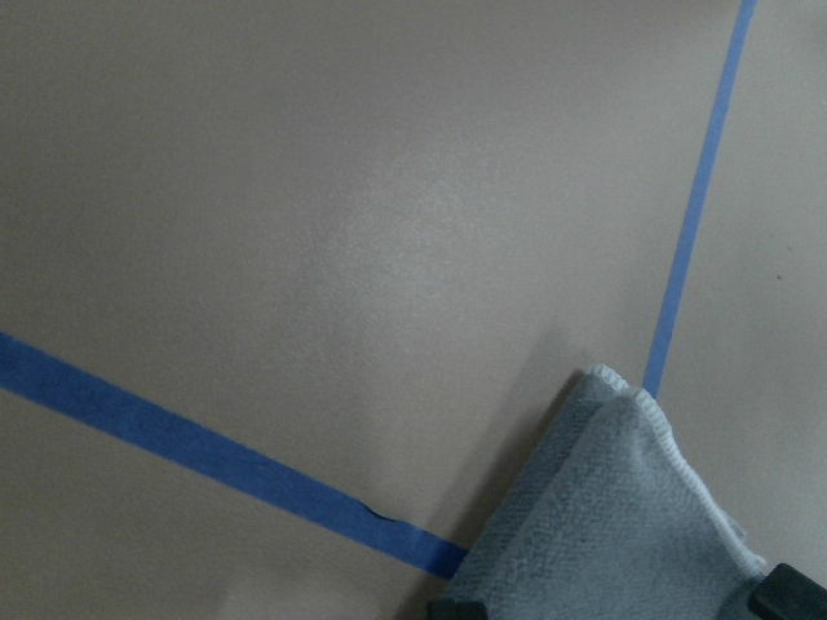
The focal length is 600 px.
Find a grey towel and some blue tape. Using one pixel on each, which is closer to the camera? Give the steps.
Grey towel: pixel (607, 528), depth ≈ 20.2 cm
Blue tape: pixel (39, 377), depth ≈ 13.0 cm
Compare the depths: 13.0 < 20.2
Closer to the camera: blue tape
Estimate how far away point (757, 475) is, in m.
0.275
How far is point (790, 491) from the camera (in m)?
0.288
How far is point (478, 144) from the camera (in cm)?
20.5
